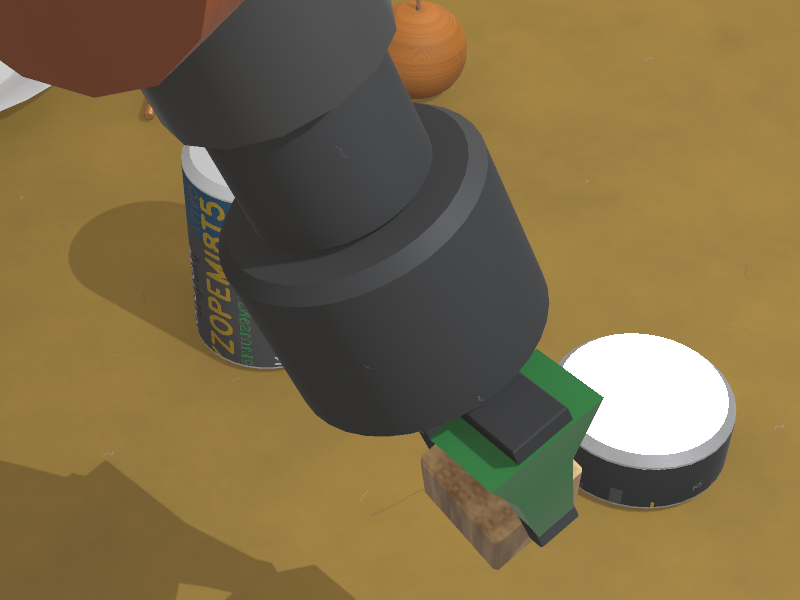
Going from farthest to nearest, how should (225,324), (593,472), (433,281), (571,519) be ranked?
(225,324)
(593,472)
(571,519)
(433,281)

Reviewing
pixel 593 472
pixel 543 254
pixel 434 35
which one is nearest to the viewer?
pixel 593 472

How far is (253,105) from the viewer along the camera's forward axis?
1.200 feet

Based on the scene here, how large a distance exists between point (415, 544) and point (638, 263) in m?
0.226

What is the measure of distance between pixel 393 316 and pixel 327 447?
311 millimetres

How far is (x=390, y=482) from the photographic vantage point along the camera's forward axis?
693mm

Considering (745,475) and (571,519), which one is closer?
(571,519)

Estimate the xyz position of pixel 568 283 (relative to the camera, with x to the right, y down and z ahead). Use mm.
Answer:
(88, -9, 797)

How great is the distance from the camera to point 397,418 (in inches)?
17.00

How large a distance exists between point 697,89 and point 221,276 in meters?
0.368

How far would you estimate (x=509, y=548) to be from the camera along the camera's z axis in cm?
50.6

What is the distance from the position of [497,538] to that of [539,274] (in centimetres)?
9.2

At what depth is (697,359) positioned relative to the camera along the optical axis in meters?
0.707

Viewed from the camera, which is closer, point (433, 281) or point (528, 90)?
point (433, 281)

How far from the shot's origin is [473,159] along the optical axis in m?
0.416

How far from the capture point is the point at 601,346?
0.712 m

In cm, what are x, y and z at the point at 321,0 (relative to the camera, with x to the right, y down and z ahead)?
(-1.8, -7.1, 35.9)

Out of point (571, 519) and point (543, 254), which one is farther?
point (543, 254)

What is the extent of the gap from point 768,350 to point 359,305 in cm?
41.2

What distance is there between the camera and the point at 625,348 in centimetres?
71.1

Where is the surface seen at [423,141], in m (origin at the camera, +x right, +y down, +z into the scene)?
(0.006, -0.043, 0.412)

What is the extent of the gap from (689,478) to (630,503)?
0.028 m

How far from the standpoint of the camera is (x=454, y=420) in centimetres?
44.8
